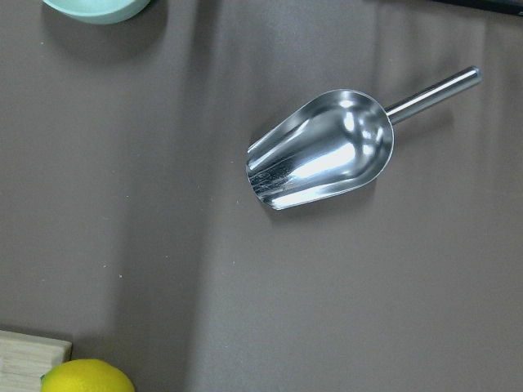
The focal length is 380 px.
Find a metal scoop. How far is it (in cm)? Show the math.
Position in the image: (322, 151)
Edges: (251, 185), (480, 71)
Size in the image = √((480 - 251)² + (185 - 71)²) = 256 px
Physical size ≈ 24.2 cm
Distance = focal length · physical size / size in the image = 380 · 24.2 / 256 = 35.9 cm
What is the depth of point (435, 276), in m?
0.40
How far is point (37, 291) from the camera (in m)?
0.39
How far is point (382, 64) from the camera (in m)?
0.41
